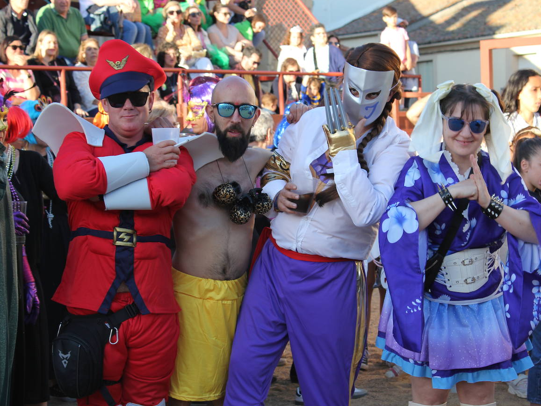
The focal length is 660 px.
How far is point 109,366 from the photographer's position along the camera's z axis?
9.55 feet

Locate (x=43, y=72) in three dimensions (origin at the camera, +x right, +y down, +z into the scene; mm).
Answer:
(-2700, -1547, 7885)

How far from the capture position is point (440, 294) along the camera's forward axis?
2.90 meters

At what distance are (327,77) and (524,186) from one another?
7.93m

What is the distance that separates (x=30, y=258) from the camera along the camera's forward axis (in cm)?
360

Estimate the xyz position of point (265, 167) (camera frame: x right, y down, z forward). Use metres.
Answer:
(-0.03, -0.19, 3.50)

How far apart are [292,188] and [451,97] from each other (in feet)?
2.74

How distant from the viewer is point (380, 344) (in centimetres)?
307

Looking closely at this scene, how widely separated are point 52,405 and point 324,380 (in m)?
2.36

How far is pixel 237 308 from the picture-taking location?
3.33 m

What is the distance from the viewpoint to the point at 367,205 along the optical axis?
9.49ft

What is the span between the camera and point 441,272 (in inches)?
114

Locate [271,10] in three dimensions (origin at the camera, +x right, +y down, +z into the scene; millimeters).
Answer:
(33, -4491, 15474)

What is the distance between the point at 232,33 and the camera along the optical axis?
12087 mm

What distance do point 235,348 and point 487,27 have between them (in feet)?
69.0

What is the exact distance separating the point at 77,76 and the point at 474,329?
655cm

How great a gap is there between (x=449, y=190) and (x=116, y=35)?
8.33 meters

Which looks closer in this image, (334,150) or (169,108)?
(334,150)

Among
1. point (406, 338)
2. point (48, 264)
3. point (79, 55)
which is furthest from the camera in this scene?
point (79, 55)

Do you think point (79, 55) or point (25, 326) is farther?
point (79, 55)

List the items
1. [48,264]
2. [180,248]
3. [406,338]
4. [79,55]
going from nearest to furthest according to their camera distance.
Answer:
1. [406,338]
2. [180,248]
3. [48,264]
4. [79,55]

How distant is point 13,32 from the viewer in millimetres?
8567

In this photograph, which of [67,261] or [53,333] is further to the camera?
[53,333]
